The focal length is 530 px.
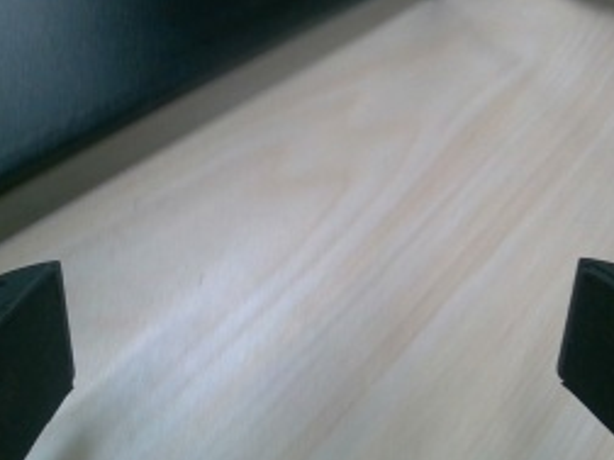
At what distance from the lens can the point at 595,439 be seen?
14.0 centimetres

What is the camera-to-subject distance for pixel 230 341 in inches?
5.11

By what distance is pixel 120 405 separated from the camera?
115 mm

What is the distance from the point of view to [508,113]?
211 millimetres

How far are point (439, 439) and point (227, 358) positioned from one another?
5.6 cm

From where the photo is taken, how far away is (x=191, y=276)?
13.9 centimetres

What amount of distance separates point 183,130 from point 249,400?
0.09 meters

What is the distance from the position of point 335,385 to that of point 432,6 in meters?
0.19

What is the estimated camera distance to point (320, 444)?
124mm

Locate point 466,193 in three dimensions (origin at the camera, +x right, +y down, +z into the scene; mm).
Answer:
(52, -12, 179)

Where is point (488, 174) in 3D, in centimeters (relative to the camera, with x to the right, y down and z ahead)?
(6.2, -1.9, 18.7)

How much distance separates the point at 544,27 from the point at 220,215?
196 mm

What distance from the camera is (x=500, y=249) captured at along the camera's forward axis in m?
0.17

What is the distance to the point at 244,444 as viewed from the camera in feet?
0.39

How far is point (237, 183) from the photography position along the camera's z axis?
0.16 metres

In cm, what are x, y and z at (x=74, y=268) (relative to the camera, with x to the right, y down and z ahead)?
(-6.1, 1.0, 13.3)

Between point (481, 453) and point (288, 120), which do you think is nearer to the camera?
point (481, 453)

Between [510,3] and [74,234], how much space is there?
9.30 inches

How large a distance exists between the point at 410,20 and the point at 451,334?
0.495ft

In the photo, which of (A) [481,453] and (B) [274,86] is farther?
(B) [274,86]
